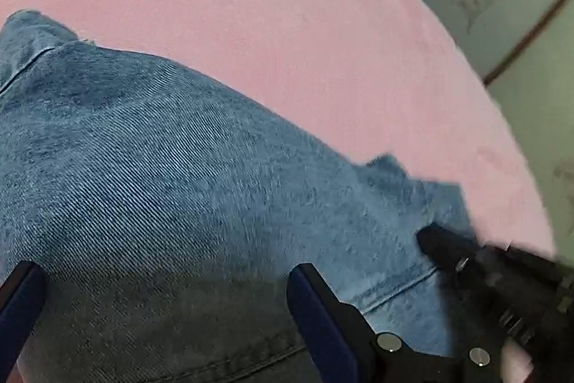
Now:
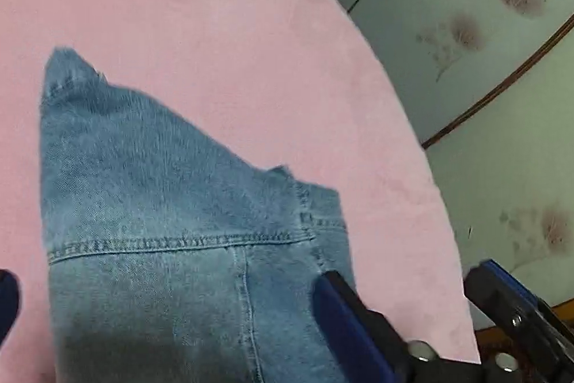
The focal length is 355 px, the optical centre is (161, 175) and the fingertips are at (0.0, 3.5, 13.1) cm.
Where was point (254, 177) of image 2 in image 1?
[357, 178]
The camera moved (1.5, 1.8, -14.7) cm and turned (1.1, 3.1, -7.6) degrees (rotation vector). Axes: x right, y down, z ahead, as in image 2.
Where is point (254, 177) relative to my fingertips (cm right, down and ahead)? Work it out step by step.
In image 1: (357, 178)
Lens distortion: too large to triangulate
Depth by eye ≈ 34.8 cm
Right of the camera ≈ 9.3 cm
Down from the camera ≈ 0.3 cm
Offset = (right, down, depth) - fingertips = (9.3, 0.3, 34.8) - (0.0, 3.5, 13.1) = (9.3, -3.2, 21.7) cm
Would the fingertips close on that exact spot? no
